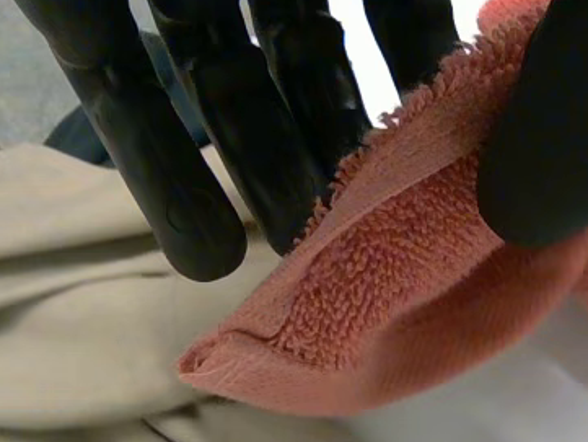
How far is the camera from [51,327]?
0.693ft

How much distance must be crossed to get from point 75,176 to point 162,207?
0.621ft

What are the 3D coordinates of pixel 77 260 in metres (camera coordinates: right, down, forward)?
(-0.074, 0.014, 0.230)

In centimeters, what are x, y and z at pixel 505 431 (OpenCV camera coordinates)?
(5.2, 5.1, 14.9)

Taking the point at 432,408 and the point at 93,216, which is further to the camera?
the point at 93,216

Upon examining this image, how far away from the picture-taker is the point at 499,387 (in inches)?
6.29

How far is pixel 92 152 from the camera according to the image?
35.9 centimetres

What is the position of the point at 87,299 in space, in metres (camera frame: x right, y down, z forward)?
(-0.066, 0.025, 0.214)

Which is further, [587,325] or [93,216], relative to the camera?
[93,216]

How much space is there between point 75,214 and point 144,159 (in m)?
0.122

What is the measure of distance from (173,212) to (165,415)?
0.280 ft

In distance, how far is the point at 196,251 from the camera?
0.123 metres

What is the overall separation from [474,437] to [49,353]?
0.131 m

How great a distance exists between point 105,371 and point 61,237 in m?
0.059

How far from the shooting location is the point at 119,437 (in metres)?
0.187

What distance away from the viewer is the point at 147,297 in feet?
0.684

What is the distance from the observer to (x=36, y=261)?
0.235 metres

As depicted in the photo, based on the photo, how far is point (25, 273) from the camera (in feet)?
0.763

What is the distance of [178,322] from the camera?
19.9 centimetres

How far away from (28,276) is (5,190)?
84 mm
